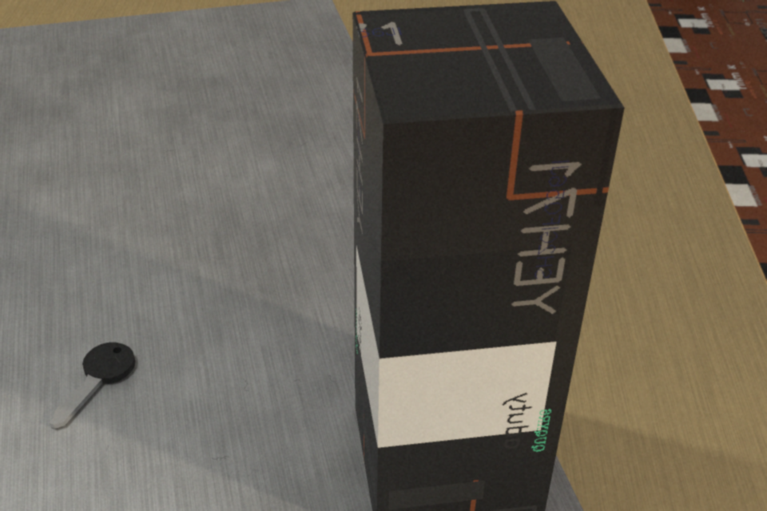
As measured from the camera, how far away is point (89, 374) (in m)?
0.437

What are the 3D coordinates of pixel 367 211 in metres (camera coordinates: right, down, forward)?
(-0.005, -0.014, 0.316)

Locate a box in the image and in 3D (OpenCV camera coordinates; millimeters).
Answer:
(472, 246), at (26, -3, 291)

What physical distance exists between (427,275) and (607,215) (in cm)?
27.0

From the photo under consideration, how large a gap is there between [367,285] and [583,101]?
10.4 centimetres

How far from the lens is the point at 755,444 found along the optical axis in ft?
1.374

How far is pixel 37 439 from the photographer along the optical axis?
0.413 meters

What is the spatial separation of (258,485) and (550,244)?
172 mm

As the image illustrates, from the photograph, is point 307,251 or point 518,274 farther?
point 307,251

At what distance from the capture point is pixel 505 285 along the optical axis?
304 millimetres

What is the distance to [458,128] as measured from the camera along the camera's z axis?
0.264 m

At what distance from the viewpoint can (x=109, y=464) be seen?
0.404 meters

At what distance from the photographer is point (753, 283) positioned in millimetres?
499

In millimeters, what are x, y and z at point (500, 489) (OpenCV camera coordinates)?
(44, 88, 371)

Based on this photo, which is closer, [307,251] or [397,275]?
[397,275]

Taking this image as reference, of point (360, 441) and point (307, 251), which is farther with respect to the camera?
point (307, 251)

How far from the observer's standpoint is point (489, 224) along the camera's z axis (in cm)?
28.7

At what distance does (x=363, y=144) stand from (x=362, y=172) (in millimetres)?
14
